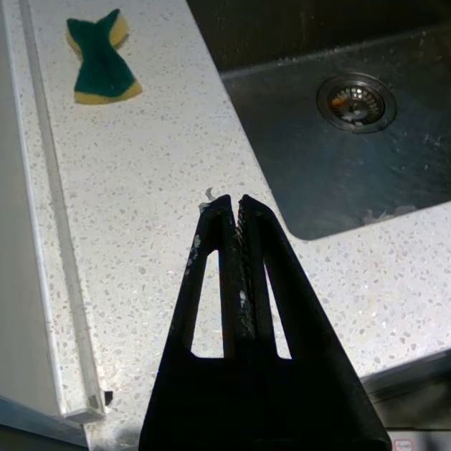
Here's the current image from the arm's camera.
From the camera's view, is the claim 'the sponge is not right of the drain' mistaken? no
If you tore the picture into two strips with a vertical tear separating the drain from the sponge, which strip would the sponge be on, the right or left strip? left
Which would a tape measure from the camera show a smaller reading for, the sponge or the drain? the sponge
